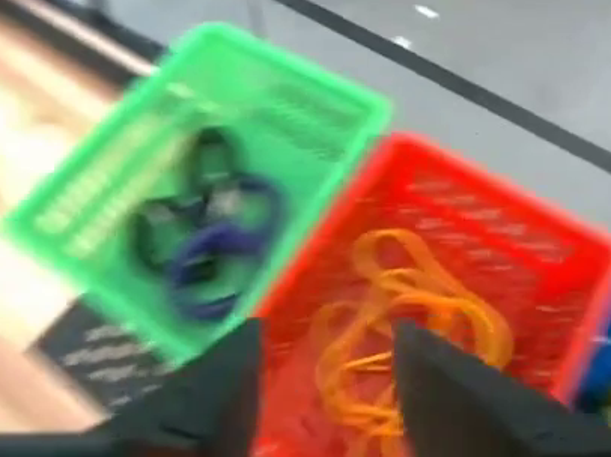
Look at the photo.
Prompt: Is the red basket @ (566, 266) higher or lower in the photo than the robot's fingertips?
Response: higher

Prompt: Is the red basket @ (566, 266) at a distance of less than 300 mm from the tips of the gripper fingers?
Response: yep

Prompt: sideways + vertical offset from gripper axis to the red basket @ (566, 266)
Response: right: 114 mm, down: 27 mm

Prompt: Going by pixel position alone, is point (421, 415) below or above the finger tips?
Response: below

